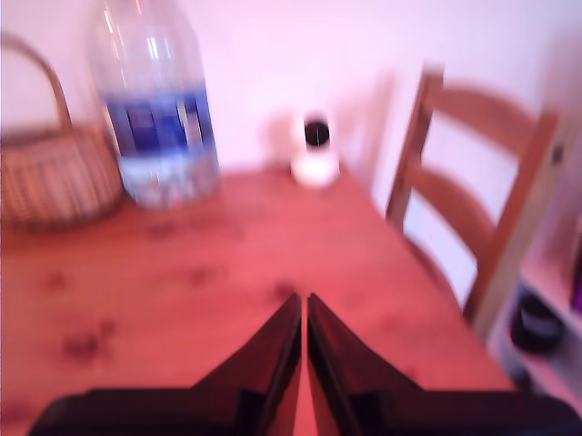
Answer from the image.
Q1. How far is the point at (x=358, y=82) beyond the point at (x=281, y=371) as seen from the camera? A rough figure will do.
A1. 65 cm

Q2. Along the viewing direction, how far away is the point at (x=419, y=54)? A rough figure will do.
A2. 73 cm

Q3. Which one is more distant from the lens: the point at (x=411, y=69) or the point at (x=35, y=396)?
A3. the point at (x=411, y=69)

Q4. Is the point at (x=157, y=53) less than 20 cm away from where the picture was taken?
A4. no

